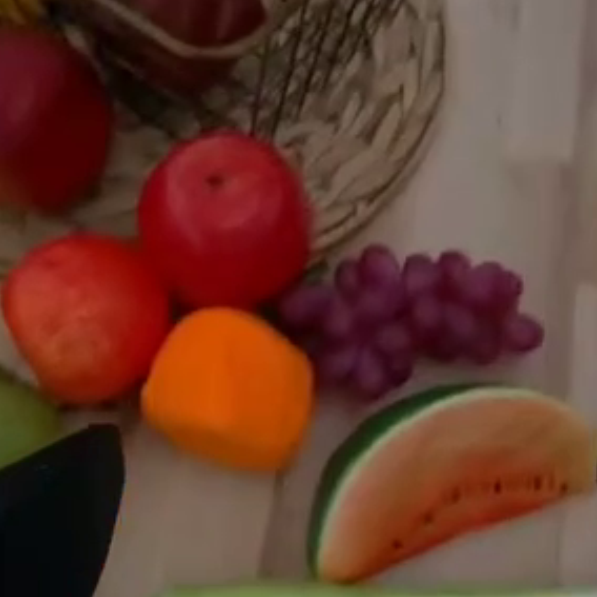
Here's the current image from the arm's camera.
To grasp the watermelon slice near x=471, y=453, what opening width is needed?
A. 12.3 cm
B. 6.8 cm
B. 6.8 cm
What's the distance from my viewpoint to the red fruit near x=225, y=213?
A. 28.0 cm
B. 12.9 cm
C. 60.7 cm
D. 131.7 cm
A. 28.0 cm
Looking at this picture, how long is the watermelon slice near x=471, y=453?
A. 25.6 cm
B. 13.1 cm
B. 13.1 cm
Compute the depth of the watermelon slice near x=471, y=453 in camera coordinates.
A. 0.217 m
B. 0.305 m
B. 0.305 m
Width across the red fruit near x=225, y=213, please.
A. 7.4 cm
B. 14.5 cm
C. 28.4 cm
A. 7.4 cm
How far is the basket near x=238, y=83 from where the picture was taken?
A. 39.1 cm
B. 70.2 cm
A. 39.1 cm
